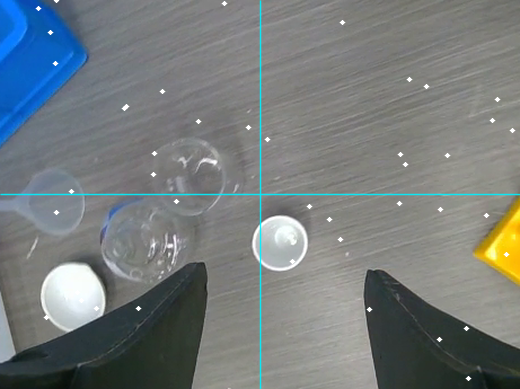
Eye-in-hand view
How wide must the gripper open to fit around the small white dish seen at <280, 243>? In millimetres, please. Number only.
45
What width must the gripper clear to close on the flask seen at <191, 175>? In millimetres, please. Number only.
77
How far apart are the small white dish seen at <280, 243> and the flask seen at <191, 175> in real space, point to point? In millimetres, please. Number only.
103
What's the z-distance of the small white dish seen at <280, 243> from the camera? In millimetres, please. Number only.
381
